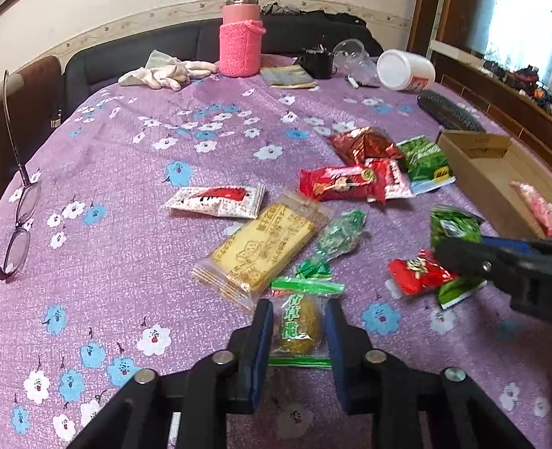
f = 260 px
Where in the image do you see a pink knit-sleeved flask, and how far from the camera (in inches)? It may not be in the frame, in which case answer "n/a". -> (241, 32), 14.6 inches
How far into the scene is pixel (332, 182), counting from the camera (inches)? Leave out the unit. -> 7.6
Quick one: depth of the tabletop at (139, 215) (inches)? Leave out the unit. It may not be in the frame, in which case answer "n/a". -> 7.3
